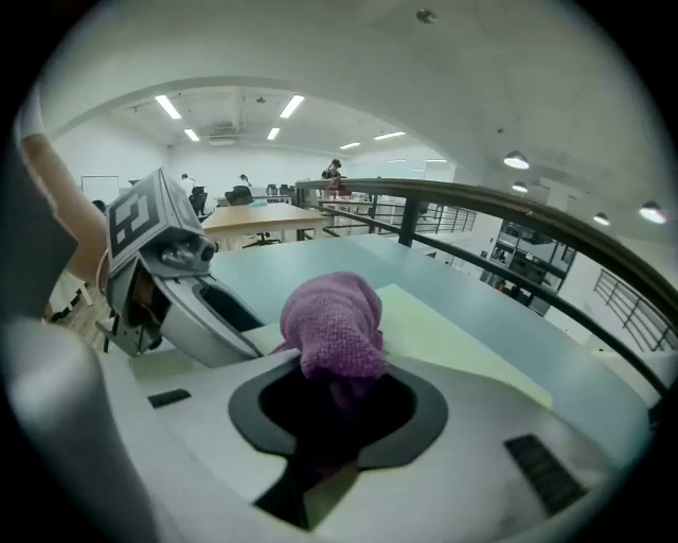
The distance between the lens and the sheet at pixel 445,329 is 5.9 inches.
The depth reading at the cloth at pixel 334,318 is 3.1 inches.
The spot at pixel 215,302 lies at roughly 5.7 inches from the camera.
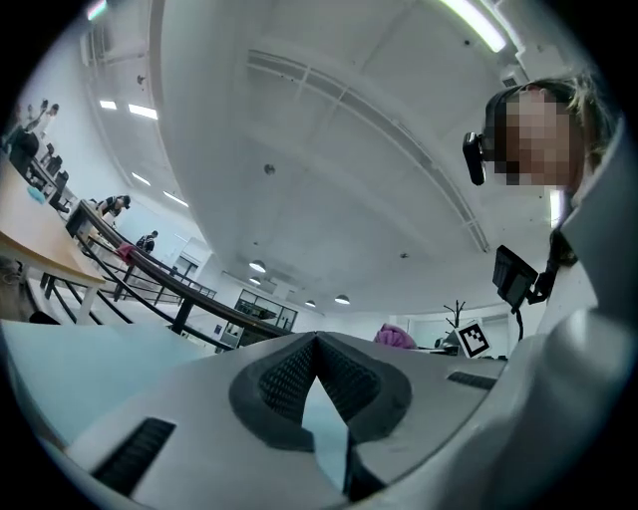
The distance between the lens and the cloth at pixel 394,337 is 9.2 inches.
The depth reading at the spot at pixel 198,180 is 79.6 inches.
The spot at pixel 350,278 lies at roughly 186.7 inches from the camera.
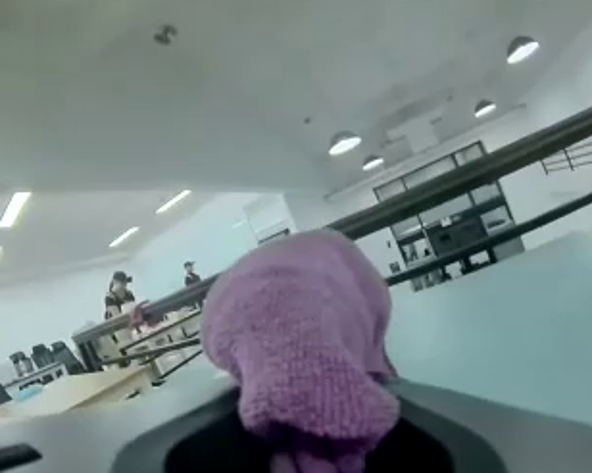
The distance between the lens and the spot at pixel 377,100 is 178.7 inches.
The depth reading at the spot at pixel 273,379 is 2.9 inches.
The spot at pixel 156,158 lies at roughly 110.6 inches from the camera.
